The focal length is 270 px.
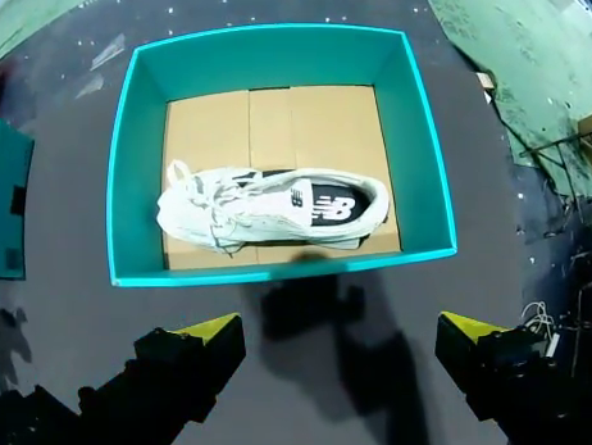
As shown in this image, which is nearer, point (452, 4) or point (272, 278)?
point (272, 278)

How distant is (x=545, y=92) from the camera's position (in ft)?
4.495

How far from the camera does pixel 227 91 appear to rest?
0.399m

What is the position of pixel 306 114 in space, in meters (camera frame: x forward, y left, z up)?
(0.403, -0.013, 0.168)

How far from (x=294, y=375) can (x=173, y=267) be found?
235 mm

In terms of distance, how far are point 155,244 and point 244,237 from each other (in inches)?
5.87

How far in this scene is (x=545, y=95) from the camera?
136.6 cm

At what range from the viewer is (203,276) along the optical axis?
0.788ft

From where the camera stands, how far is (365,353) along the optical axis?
0.367 m

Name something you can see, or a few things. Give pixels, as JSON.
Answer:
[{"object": "teal shoebox", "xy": [278, 266]}]

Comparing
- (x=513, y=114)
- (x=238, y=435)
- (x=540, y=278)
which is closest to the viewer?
(x=238, y=435)

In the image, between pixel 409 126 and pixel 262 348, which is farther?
pixel 262 348

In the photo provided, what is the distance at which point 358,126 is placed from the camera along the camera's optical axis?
404 millimetres

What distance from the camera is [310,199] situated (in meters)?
0.287

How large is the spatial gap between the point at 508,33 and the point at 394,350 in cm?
281.7

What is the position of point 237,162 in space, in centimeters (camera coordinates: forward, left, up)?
(38.9, 8.8, 8.8)

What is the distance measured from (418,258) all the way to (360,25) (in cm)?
171.2

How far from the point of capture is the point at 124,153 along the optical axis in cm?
27.1
